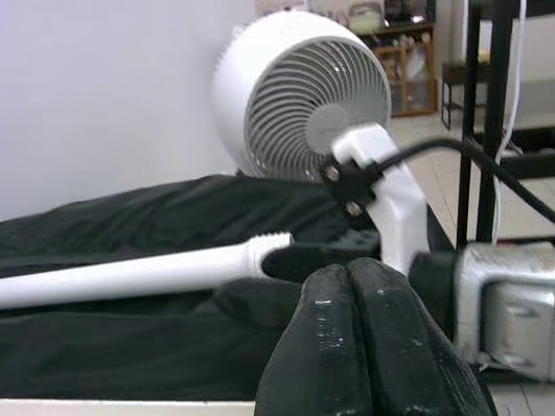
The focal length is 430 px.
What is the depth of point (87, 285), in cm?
34.8
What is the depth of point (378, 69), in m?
0.578
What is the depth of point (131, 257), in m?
0.411
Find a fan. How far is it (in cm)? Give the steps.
Pixel: (298, 94)
Opposite edges: (224, 145), (360, 40)
Size in the image = sqrt((360 - 224)**2 + (145 - 40)**2) = 172 px
Actual size ~ 22.3 cm
Distance from the camera = focal length * actual size / size in the image = 430 * 22.3 / 172 = 55.8 cm
